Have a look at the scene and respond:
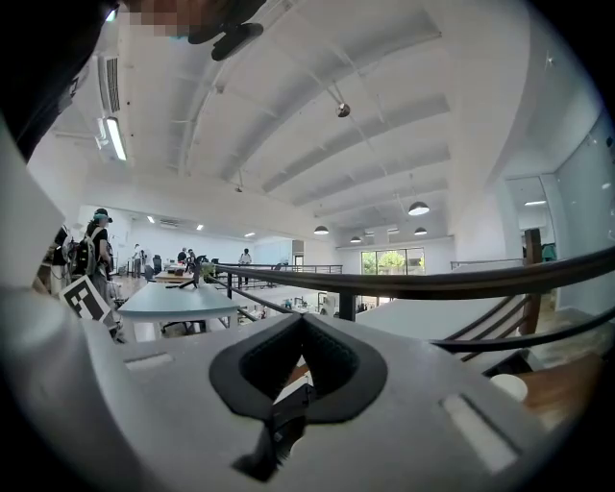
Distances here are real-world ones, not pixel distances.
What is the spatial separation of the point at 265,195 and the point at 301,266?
2872 millimetres

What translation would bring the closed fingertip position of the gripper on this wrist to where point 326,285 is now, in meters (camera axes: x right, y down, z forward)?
(0.099, 0.134, 0.506)

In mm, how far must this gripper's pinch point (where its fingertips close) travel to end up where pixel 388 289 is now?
450

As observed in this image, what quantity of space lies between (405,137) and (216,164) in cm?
462.0

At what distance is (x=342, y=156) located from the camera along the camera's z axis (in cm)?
317.9

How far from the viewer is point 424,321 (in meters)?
1.26

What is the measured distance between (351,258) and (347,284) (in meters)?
5.84

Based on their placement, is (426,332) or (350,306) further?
(426,332)

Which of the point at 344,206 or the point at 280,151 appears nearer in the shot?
the point at 280,151

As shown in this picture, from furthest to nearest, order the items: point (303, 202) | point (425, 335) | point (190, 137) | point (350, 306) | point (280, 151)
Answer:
point (303, 202) > point (280, 151) > point (190, 137) > point (425, 335) > point (350, 306)

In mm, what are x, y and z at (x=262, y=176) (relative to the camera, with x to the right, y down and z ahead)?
(-1270, -2006, 4044)

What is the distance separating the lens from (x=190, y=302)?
866 mm

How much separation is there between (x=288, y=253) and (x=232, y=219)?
2.49m

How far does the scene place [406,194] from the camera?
404.5 cm

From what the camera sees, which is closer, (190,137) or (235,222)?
(190,137)

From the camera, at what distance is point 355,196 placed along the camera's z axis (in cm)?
470.0

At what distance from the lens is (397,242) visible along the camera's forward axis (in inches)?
206.90

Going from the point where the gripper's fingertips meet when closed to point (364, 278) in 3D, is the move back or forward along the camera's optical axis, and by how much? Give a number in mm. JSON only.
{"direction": "forward", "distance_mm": 398}

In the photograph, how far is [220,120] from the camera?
2020 mm

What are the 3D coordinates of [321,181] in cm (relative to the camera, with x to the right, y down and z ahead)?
(50.2, -190.2, 423.5)

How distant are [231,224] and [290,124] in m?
3.23

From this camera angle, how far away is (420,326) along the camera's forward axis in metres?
1.26

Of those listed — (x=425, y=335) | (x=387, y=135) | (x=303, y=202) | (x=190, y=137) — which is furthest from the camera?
(x=303, y=202)

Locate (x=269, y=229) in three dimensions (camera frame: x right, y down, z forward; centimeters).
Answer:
(-122.4, -47.5, 488.9)

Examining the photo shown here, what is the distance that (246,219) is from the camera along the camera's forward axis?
4.47 meters

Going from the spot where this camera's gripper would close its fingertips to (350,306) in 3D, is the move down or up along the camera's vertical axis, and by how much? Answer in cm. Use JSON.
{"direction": "down", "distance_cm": 19.7}

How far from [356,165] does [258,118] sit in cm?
261.9
